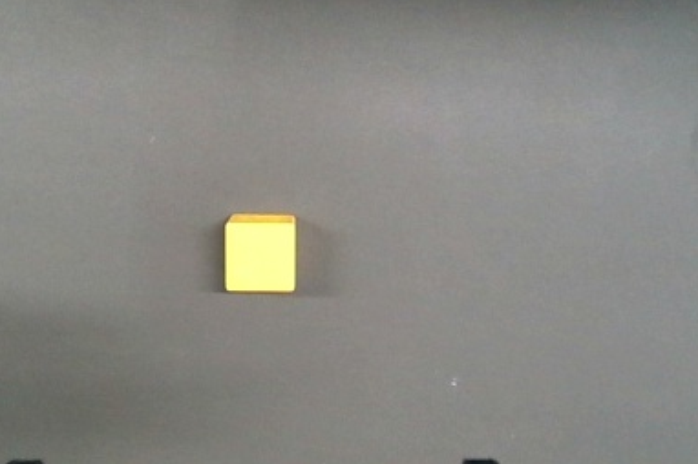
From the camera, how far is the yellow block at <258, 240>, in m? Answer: The depth is 0.506 meters.
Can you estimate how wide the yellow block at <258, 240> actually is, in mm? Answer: Something like 50 millimeters.
